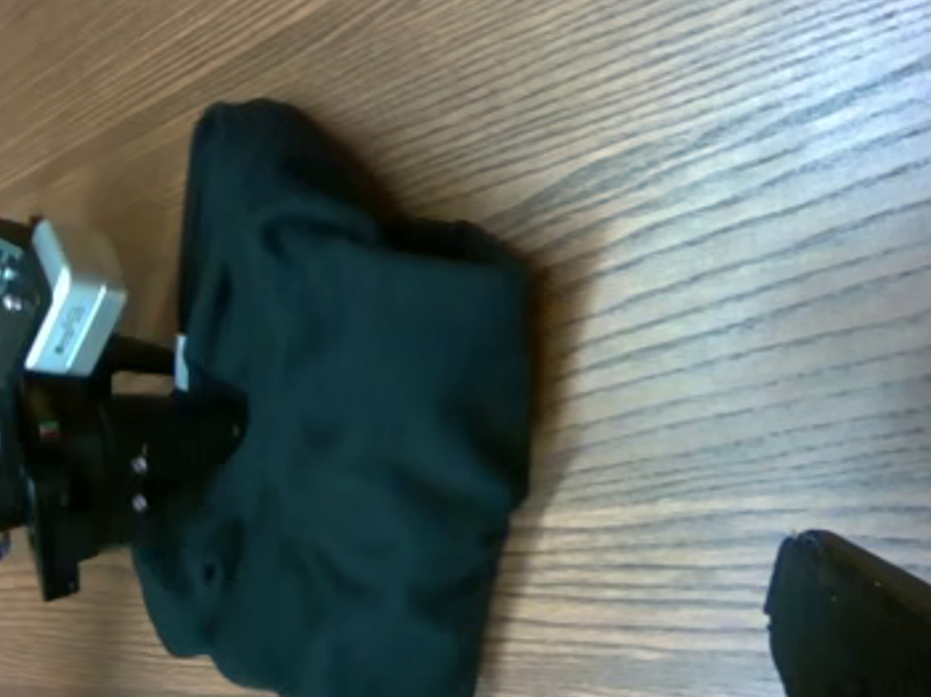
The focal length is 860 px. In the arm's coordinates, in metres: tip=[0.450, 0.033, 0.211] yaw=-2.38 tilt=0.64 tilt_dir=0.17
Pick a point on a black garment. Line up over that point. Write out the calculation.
Black garment: at (316, 576)
Going straight down, the gripper lands at: (722, 314)
Gap right in the image ≈ -0.136 m
Gap up in the image ≈ -0.109 m
Image right, in the arm's axes = (cos(yaw), sin(yaw)) = (cos(-2.38), sin(-2.38)) = (-0.724, -0.690)
Image up, in the arm's axes = (-sin(yaw), cos(yaw)) = (0.690, -0.724)
Move = gap right * image right + gap up * image up = -0.136 * (-0.724, -0.690) + (-0.109) * (0.690, -0.724) = (0.023, 0.173) m
New position = tip + move = (0.450, 0.033) + (0.023, 0.173) = (0.473, 0.206) m
Length of the move = sqrt(0.023^2 + 0.173^2) = 0.175 m
Lined up already (within 0.02 m)? 0.175 >= 0.02, so no
